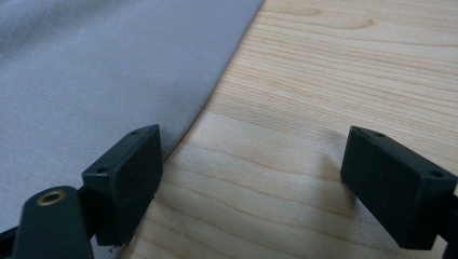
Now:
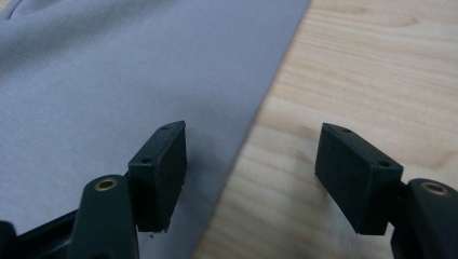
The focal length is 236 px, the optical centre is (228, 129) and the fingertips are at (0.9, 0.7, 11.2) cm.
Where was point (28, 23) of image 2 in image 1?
out of view
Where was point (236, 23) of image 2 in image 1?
[179, 30]
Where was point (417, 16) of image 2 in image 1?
[374, 18]
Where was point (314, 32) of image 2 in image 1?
[263, 38]
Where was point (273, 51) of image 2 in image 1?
[217, 60]
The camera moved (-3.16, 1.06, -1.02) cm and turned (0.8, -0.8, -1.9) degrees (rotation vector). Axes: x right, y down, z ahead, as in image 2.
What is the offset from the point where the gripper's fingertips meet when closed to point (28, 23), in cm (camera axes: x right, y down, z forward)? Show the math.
Match in image 1: out of view, so can't triangulate
Depth ≈ 14.7 cm
Right of the camera ≈ -12.6 cm
Down from the camera ≈ -6.7 cm
Offset = (right, down, depth) - fingertips = (-12.6, -6.7, 14.7) - (0.9, 0.7, 11.2) = (-13.5, -7.4, 3.5) cm
Between the fingers? no
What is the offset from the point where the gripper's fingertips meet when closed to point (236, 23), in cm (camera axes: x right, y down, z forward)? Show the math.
Match in image 1: (179, 30)
Lens distortion: small
With the camera's turn undone = (179, 30) rotated by (-0.8, 0.8, 1.9) degrees = (186, 33)
Parallax in x = 186 - 236 = -50 px
Pixels from centre = 186 - 228 = -42 px
Depth = (focal length × move right - pixels from centre × move ahead) / parallax = (236 × (-3.16) - (-42) × (-1.02)) / (-50) = (-745.76 - 42.84) / (-50) = -788.6 / (-50) = 15.8 cm
Right of the camera = (x - centre x) × depth / focal length = (236 - 228) × 15.8 / 236 = 0.5 cm
Down from the camera = (y - centre y) × depth / focal length = (23 - 129) × 15.8 / 236 = -7.1 cm
Offset = (right, down, depth) - fingertips = (0.5, -7.1, 15.8) - (0.9, 0.7, 11.2) = (-0.4, -7.8, 4.6) cm
Between the fingers? no
